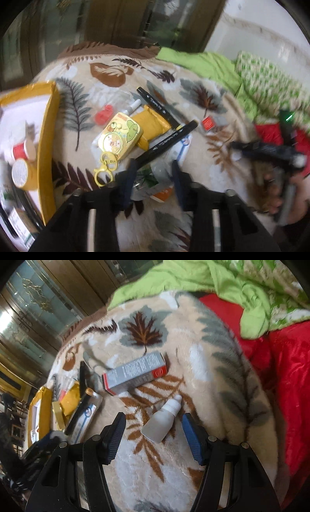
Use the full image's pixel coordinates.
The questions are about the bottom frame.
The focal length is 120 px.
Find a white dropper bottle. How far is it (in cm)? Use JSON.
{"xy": [162, 421], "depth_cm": 12.5}
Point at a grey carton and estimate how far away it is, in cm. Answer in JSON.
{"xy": [135, 373], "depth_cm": 15.6}
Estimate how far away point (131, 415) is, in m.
0.178
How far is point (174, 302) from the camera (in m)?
0.192
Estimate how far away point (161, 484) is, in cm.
12.0
